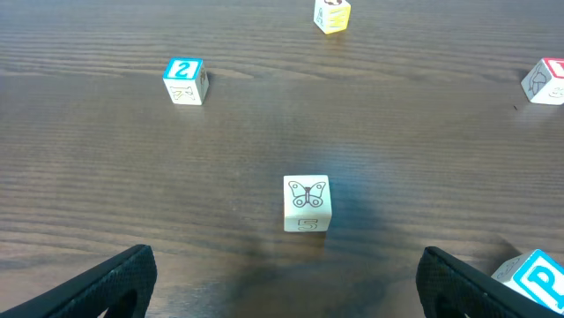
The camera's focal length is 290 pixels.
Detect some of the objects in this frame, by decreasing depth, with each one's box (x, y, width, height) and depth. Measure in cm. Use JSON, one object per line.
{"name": "white toy block", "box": [521, 57, 43, 48], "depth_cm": 25.9}
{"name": "white toy block", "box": [163, 57, 46, 48], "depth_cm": 24.7}
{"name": "white toy block", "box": [284, 175, 48, 56], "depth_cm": 17.9}
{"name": "white toy block", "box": [492, 250, 72, 64], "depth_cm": 15.8}

